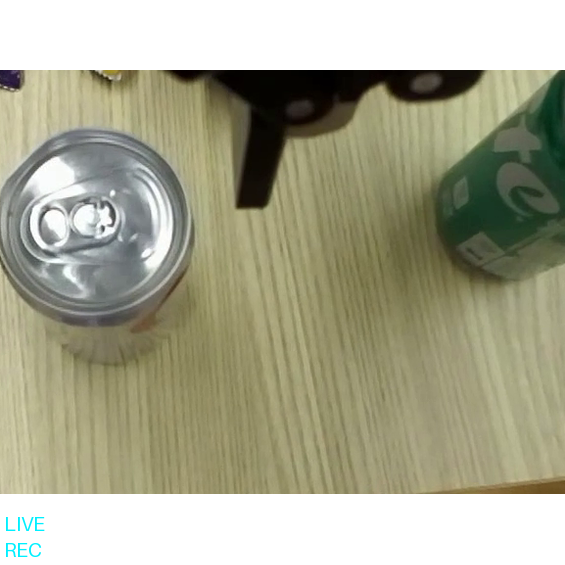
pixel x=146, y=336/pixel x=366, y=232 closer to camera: pixel x=146, y=336
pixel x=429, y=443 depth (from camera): 296 millimeters
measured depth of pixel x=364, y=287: 306 millimeters
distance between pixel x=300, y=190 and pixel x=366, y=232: 33 millimeters
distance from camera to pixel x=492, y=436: 300 millimeters
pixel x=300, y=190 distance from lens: 311 millimeters
